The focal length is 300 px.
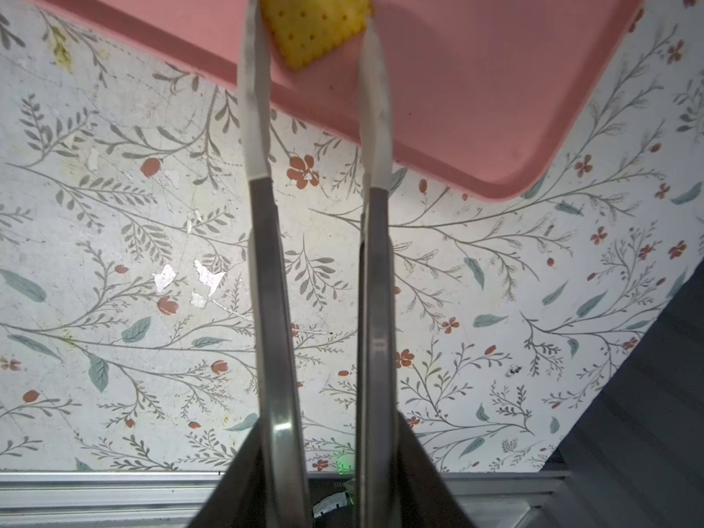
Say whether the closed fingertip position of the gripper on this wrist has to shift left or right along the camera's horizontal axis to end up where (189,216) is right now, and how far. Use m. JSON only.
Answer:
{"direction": "left", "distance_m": 0.087}

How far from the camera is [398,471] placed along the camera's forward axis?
0.070 meters

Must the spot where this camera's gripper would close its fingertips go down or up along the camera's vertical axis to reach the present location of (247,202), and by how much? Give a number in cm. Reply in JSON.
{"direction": "up", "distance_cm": 8.3}

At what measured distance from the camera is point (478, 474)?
1.170 ft

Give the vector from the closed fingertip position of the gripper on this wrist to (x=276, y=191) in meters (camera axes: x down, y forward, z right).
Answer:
(-0.088, 0.072, -0.039)

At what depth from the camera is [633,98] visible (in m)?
0.201

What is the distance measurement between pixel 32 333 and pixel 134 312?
0.189ft

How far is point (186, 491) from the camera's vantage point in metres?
0.253

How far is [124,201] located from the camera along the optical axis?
151mm

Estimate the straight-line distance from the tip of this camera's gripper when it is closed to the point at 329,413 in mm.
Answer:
175

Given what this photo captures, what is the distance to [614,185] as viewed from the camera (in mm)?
227

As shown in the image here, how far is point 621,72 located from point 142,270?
31.3cm

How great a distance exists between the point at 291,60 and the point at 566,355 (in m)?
0.335

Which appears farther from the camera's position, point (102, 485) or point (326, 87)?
point (102, 485)

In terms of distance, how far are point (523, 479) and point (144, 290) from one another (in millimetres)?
466

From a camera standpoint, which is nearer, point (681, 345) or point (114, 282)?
point (114, 282)

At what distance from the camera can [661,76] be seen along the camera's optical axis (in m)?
0.199

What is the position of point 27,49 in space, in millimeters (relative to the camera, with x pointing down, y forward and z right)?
(-86, 117, -140)

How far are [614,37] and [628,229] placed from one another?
14.3cm

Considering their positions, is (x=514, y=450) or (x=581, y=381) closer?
(x=581, y=381)

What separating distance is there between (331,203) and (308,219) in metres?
0.017

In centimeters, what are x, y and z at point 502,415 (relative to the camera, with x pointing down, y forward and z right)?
(14.5, 31.7, 15.4)

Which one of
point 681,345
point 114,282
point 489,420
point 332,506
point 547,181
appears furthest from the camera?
point 681,345

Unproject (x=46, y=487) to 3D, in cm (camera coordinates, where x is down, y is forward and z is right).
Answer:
(16.0, 21.5, -23.4)

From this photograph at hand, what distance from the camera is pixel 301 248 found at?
7.32 inches

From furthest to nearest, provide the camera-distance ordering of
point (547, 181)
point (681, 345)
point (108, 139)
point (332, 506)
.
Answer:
point (681, 345) > point (332, 506) > point (547, 181) > point (108, 139)

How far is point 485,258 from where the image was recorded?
22.6cm
